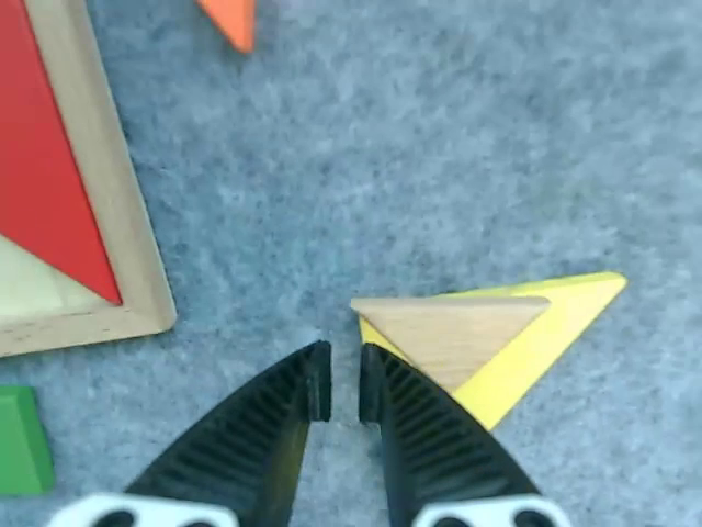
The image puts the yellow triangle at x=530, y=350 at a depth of 13 centimeters.
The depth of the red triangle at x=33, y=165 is 12 centimeters.
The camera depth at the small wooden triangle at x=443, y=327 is 13 centimeters.
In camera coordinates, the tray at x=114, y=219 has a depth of 13 centimeters.
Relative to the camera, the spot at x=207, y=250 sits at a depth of 14 centimeters.
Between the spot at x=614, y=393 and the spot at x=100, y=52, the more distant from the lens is the spot at x=614, y=393.
